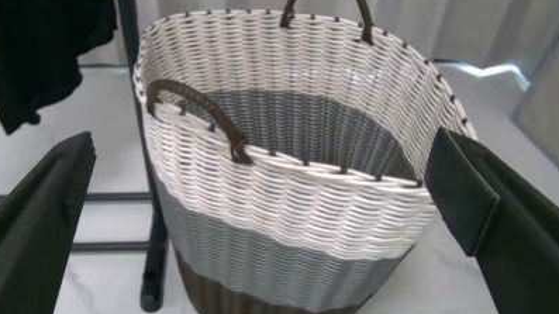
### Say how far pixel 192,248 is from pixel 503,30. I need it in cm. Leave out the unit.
120.4

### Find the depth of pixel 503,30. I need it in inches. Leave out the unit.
56.0

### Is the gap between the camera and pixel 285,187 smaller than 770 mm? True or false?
True.

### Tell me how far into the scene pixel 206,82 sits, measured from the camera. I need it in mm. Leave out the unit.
824

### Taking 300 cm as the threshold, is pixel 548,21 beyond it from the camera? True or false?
False.

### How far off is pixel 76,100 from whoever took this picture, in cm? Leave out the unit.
129.0

